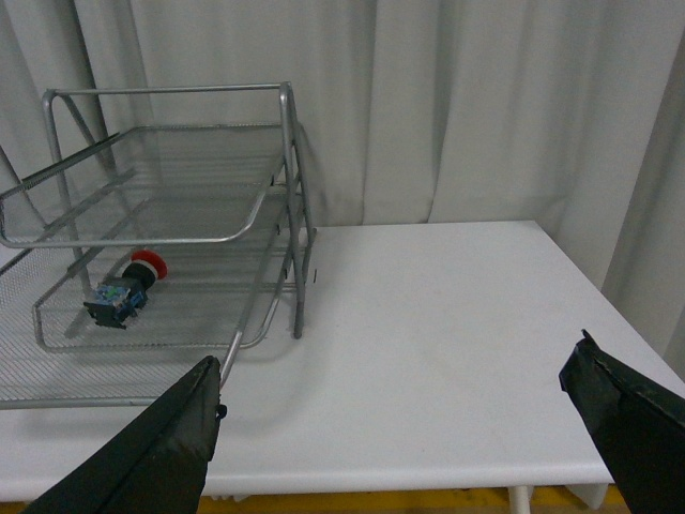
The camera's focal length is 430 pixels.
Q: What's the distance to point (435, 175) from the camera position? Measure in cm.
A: 69.8
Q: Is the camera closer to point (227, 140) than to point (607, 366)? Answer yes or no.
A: no
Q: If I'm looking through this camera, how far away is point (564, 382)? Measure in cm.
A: 10.5
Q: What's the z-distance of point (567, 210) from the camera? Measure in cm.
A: 72.2
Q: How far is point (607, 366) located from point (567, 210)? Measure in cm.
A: 72.4
